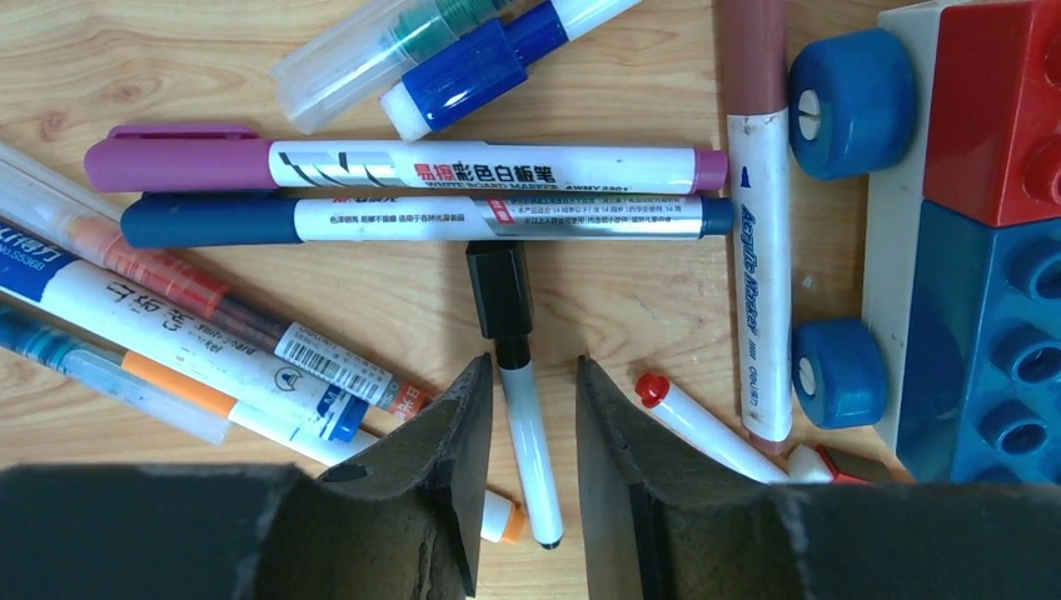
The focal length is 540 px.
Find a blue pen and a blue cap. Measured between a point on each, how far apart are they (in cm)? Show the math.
Blue pen: at (477, 69), depth ~ 10.7 cm
Blue cap: at (215, 218), depth ~ 12.2 cm
Difference in the image plane ~ 6.7 cm
Depth difference = 12.2 - 10.7 = 1.5 cm
Straight-line distance = sqrt(difference in the image plane**2 + depth difference**2) = sqrt(6.7**2 + 1.5**2) = 6.9 cm
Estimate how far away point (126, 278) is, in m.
0.13
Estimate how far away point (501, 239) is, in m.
0.13
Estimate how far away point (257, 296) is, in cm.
14.3
